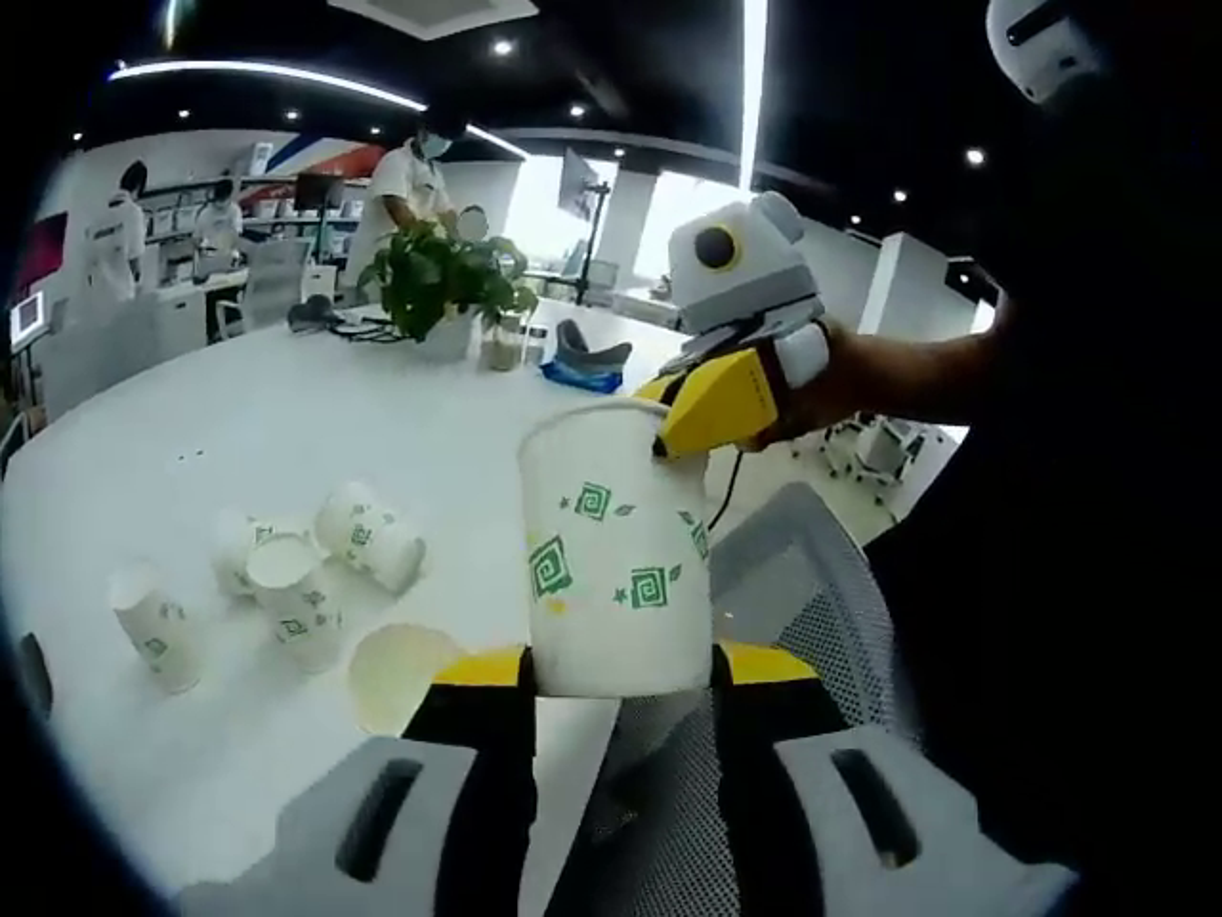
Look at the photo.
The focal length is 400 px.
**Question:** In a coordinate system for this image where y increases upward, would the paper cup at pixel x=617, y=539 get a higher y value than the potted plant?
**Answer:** No

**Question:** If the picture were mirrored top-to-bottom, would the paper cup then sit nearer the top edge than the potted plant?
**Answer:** Yes

